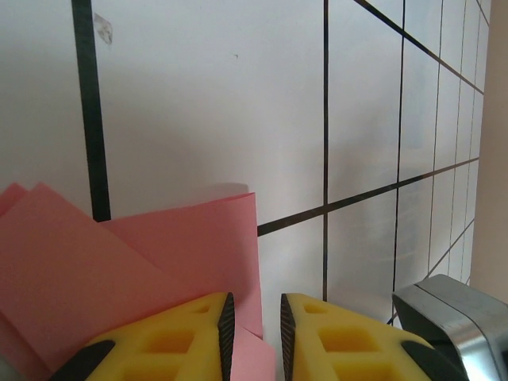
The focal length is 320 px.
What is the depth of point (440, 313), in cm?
10.4
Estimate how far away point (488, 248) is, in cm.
56.1
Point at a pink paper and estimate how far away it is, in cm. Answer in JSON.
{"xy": [75, 283], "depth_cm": 6.4}
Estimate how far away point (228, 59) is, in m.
0.095
